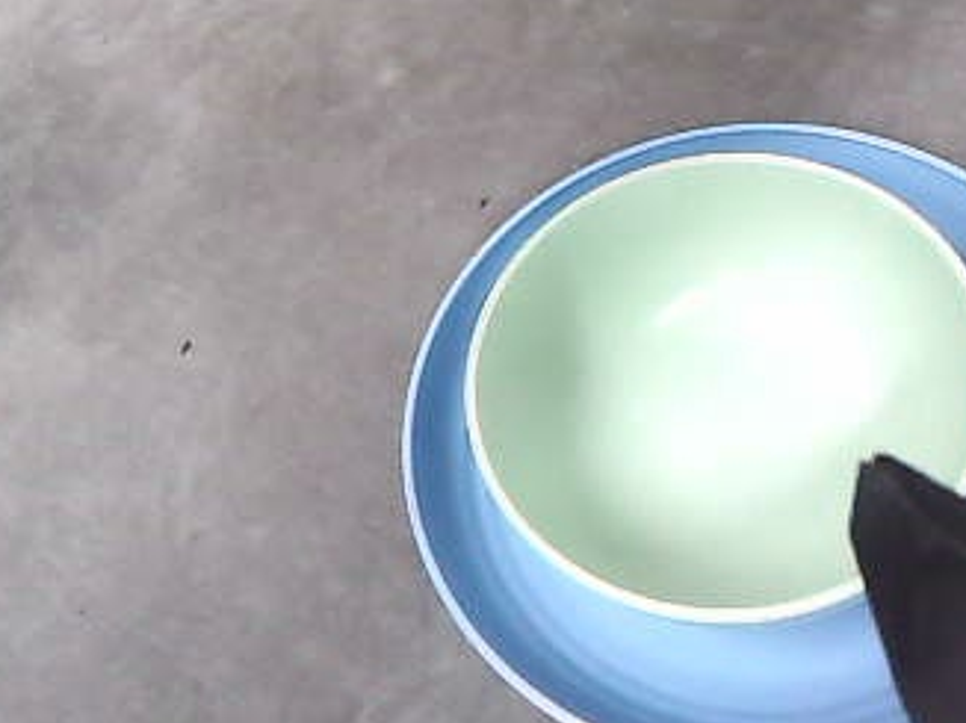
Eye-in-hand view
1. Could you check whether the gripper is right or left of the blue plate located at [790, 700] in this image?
left
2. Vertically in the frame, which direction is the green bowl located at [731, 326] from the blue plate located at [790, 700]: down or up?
up
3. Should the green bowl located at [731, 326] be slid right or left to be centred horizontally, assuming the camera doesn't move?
left
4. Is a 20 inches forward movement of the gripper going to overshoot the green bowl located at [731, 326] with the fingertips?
yes
